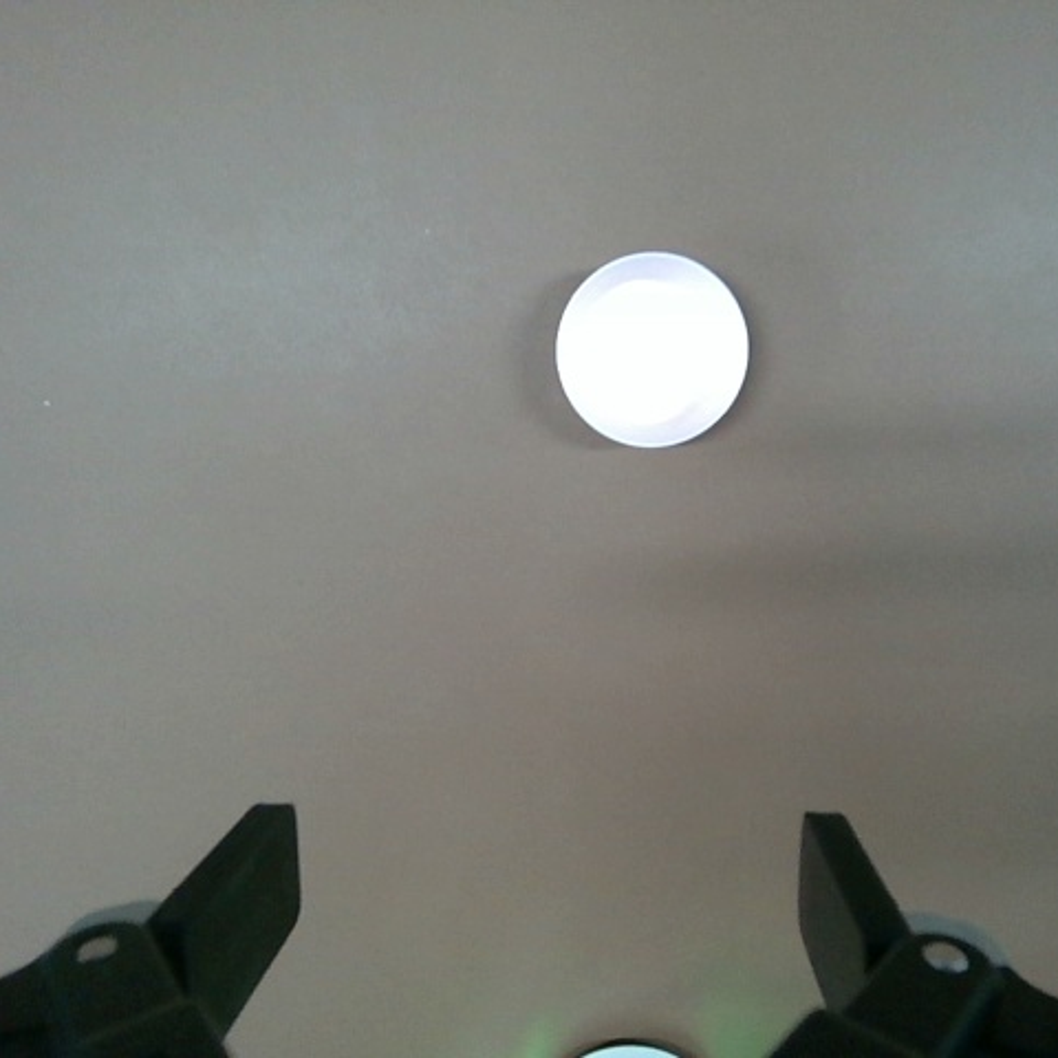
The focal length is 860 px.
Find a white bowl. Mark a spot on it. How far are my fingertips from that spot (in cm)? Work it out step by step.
Where the fingertips would meet: at (550, 861), depth ≈ 16.4 cm
White bowl: at (653, 336), depth ≈ 56.3 cm
Ahead = object depth - fingertip depth = 56.3 - 16.4 = 39.9 cm
Right of the fingertips ≈ 4.3 cm
Down from the fingertips ≈ -19.5 cm
Distance = √(ahead² + right² + down²) = √(39.9² + 4.3² + (-19.5)²) = 44.6 cm
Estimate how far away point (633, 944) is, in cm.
66.2
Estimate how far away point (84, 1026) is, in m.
0.09
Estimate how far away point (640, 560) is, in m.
0.60
